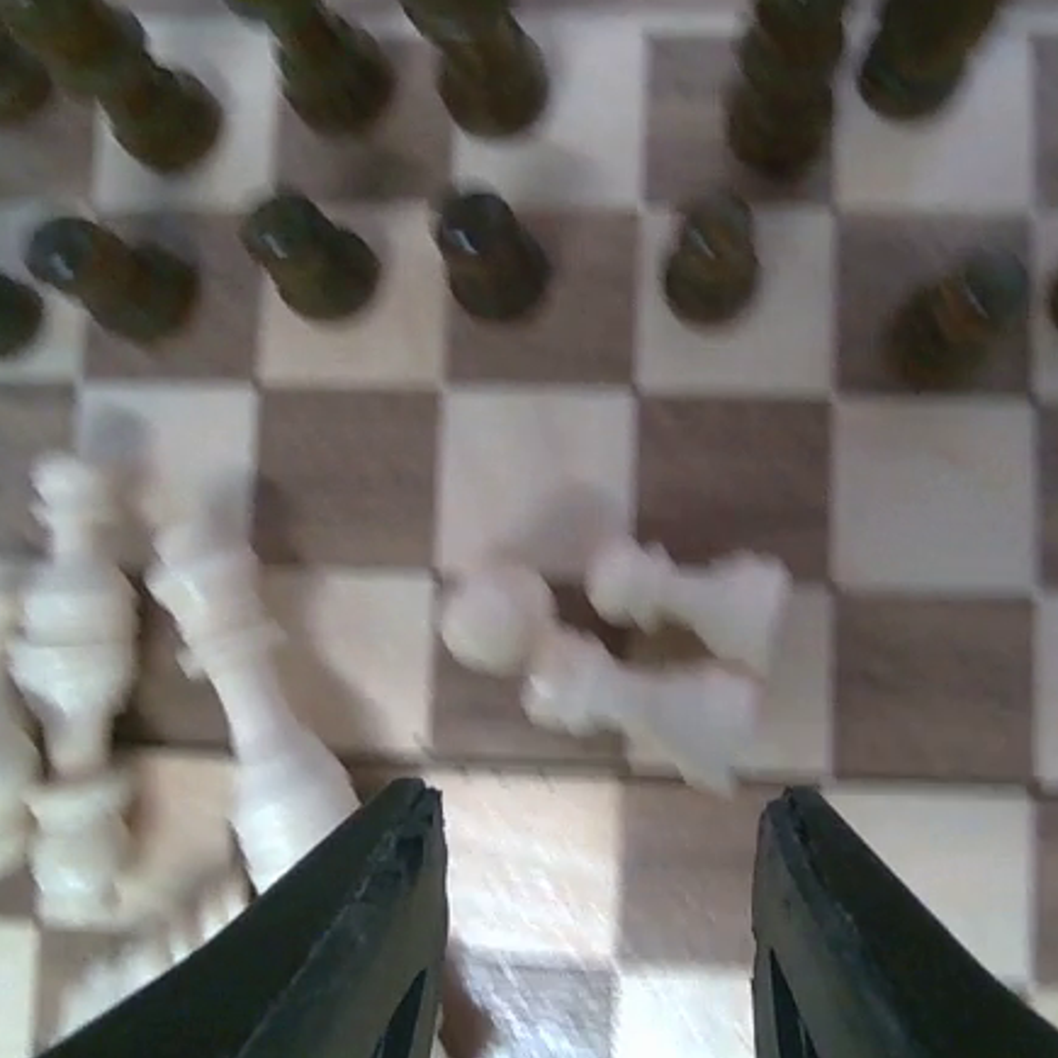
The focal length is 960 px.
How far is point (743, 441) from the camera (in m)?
0.148
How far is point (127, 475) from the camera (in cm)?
15.4
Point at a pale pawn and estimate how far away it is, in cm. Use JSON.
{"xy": [730, 601], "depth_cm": 13.3}
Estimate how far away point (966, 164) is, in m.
0.149
